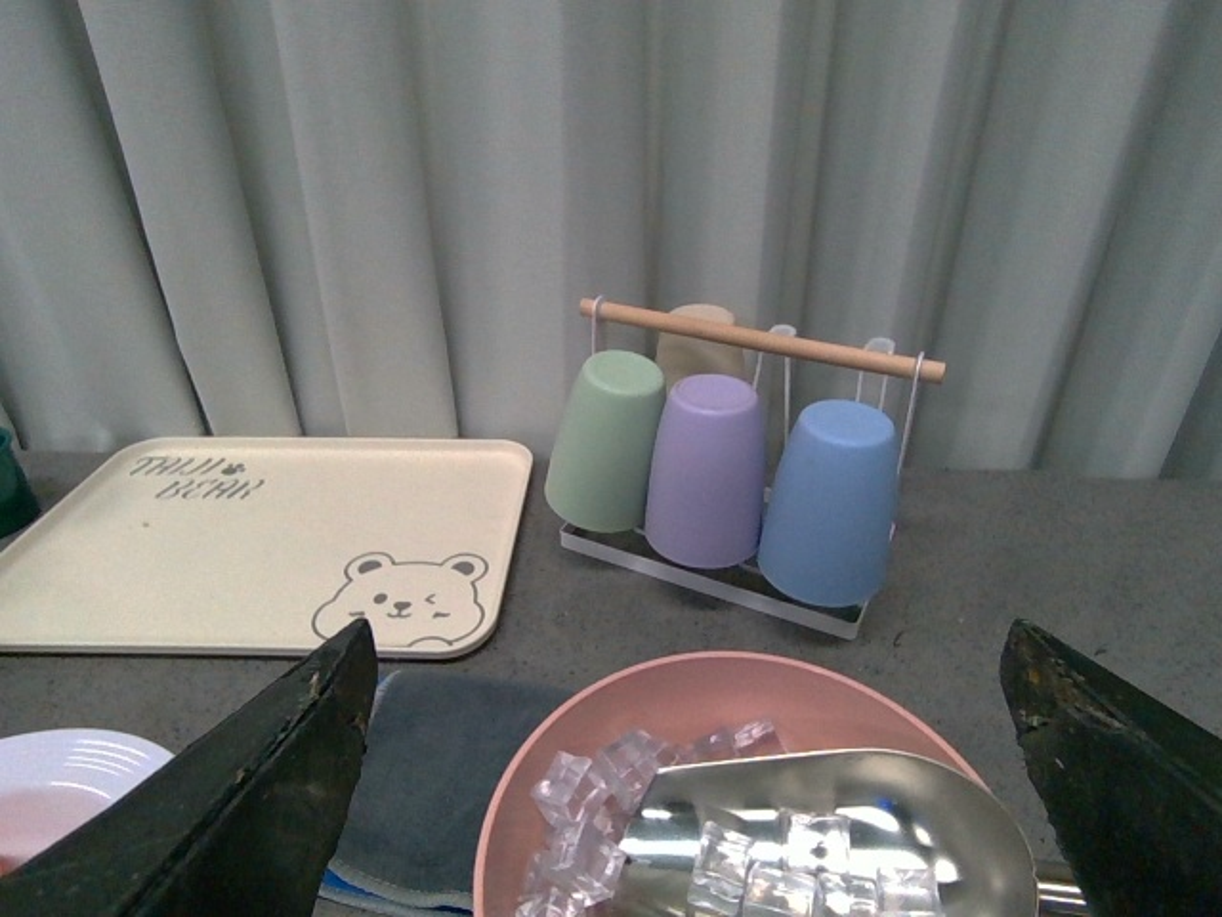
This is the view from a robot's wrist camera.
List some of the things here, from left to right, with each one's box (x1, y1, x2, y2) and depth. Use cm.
- cream bear tray: [0, 437, 531, 659], 59.4 cm
- white plate: [0, 728, 172, 875], 39.3 cm
- green cup: [0, 428, 40, 537], 61.8 cm
- dark blue cloth: [321, 667, 569, 915], 41.8 cm
- pink bowl: [474, 651, 983, 917], 35.7 cm
- clear ice cube: [531, 751, 611, 827], 31.4 cm
- clear ice cube: [538, 821, 624, 906], 29.6 cm
- green cup: [544, 350, 664, 533], 49.2 cm
- cup drying rack: [559, 296, 945, 640], 52.4 cm
- clear ice cube: [594, 730, 678, 812], 32.3 cm
- metal scoop: [611, 749, 1041, 917], 29.0 cm
- purple cup: [643, 374, 766, 569], 45.5 cm
- beige cup: [655, 304, 748, 390], 55.6 cm
- clear ice cube: [687, 821, 752, 917], 28.8 cm
- blue cup: [758, 399, 899, 608], 42.7 cm
- clear ice cube: [781, 810, 850, 875], 29.1 cm

